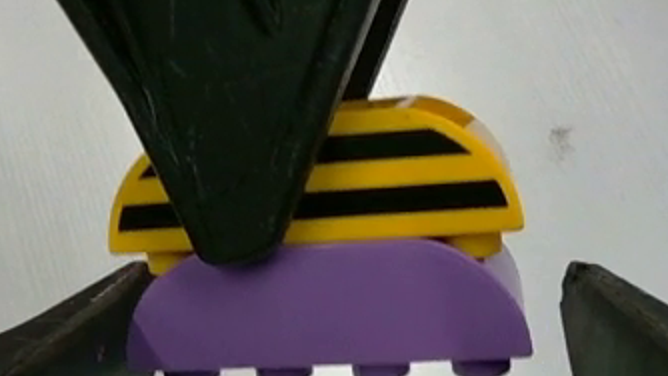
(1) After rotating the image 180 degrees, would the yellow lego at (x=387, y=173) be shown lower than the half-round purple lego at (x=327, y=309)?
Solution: yes
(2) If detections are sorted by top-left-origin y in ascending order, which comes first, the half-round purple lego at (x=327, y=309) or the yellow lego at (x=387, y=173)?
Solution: the yellow lego
